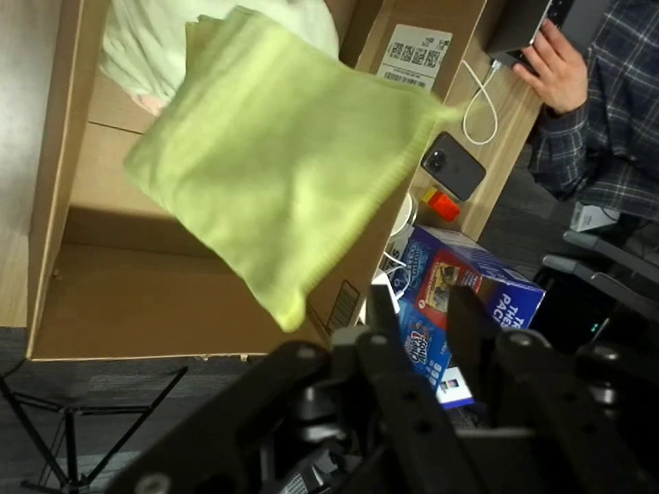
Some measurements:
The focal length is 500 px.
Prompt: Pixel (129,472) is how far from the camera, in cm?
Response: About 8.3cm.

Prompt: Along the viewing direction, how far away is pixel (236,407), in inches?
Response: Roughly 3.9in.

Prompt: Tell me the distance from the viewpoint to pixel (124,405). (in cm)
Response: It's about 173.1cm away.

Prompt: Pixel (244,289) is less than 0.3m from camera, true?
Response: no

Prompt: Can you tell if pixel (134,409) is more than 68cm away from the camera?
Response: yes

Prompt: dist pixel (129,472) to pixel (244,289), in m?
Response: Around 0.632m, point to point.

